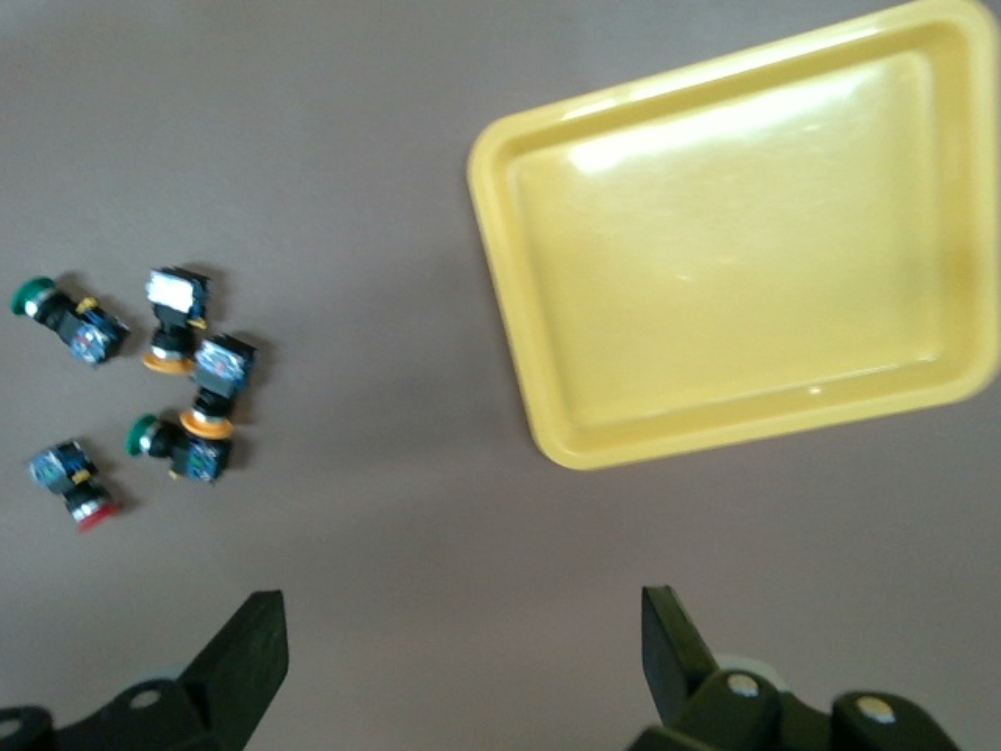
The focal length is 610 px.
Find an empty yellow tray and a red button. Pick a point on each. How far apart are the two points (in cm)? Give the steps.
Empty yellow tray: pixel (751, 266), depth ≈ 44.1 cm
Red button: pixel (78, 488), depth ≈ 53.6 cm
Offset across the image ≈ 59.0 cm
Depth offset = 53.6 − 44.1 = 9.5 cm
Straight-line distance = √(offset across the image² + depth offset²) = √(59.0² + 9.5²) = 59.8 cm
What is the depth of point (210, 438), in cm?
50.3
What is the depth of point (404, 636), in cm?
57.0
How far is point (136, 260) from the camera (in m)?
0.488
